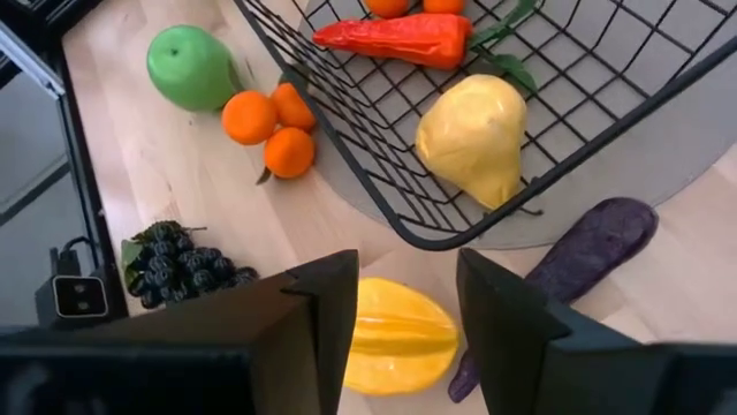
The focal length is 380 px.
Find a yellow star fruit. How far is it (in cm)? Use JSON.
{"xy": [392, 338], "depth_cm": 20.4}
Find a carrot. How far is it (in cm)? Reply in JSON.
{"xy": [396, 37], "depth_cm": 30.1}
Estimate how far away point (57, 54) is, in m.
0.519
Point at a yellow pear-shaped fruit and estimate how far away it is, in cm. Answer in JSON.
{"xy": [472, 137], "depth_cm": 21.8}
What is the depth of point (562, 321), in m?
0.067
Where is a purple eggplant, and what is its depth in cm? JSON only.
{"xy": [577, 259], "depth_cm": 21.0}
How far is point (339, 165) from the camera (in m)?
0.322
